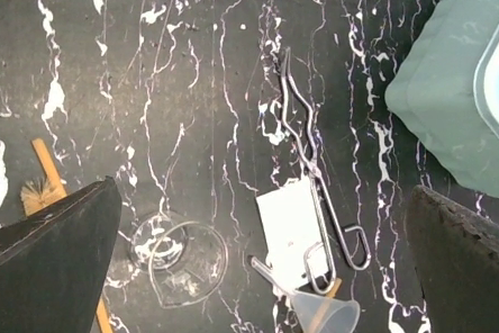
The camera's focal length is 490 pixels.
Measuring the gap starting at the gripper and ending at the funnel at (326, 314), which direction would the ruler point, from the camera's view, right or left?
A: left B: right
B: right
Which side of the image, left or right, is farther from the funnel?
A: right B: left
B: left
